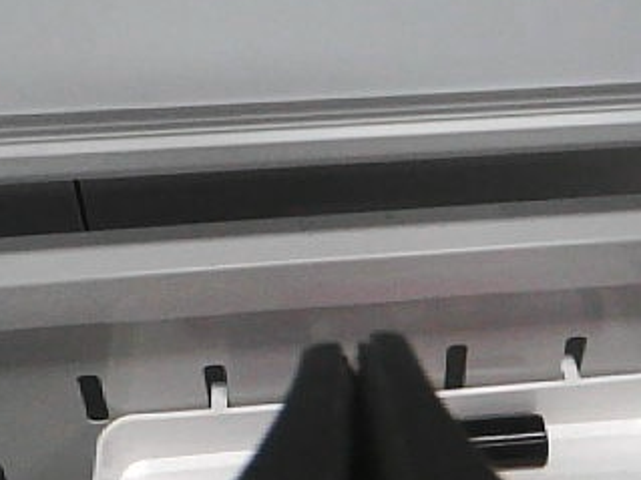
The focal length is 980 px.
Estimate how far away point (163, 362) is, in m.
0.329
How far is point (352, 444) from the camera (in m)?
0.090
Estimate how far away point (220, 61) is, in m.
0.276
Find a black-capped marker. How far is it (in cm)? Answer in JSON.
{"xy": [513, 440], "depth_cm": 34.9}
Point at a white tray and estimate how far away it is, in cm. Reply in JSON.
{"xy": [143, 456], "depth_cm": 35.8}
